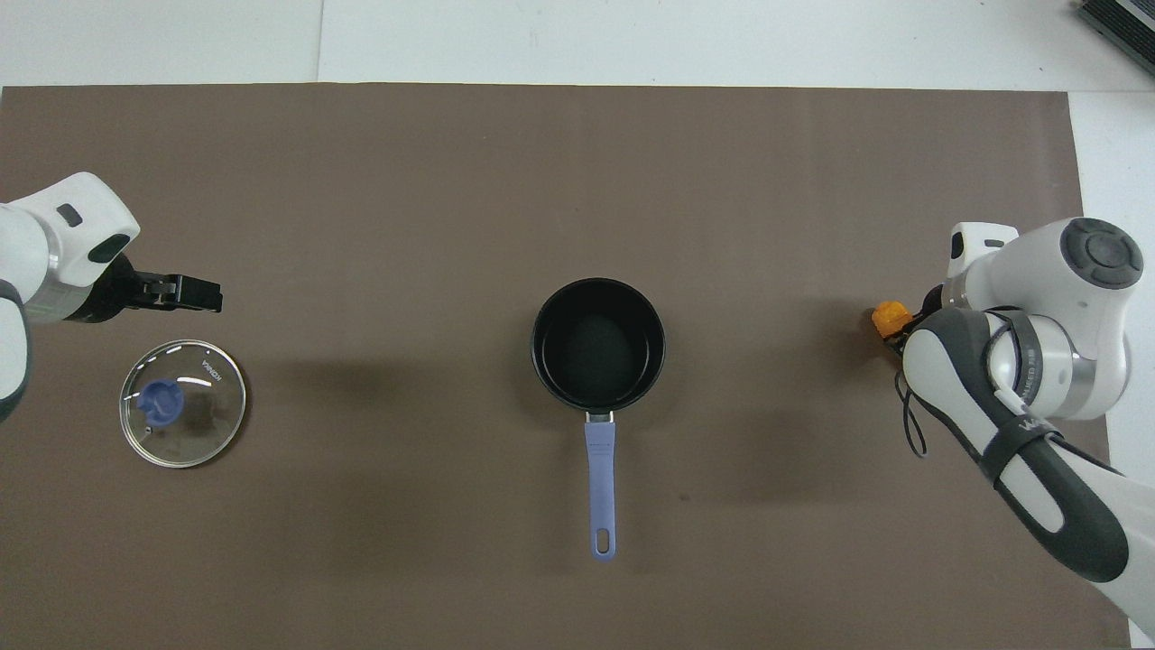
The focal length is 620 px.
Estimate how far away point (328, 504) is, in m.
0.84
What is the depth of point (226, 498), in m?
0.83
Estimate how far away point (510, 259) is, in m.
0.89
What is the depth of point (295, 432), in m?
0.85
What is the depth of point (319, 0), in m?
0.95
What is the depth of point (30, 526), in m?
0.82
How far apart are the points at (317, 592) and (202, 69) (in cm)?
78.3
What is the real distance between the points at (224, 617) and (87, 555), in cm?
20.3
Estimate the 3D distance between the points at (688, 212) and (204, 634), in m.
0.87
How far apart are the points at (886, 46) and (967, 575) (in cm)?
78.0
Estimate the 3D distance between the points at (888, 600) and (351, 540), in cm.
72.9
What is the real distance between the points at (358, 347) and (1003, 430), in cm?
75.4
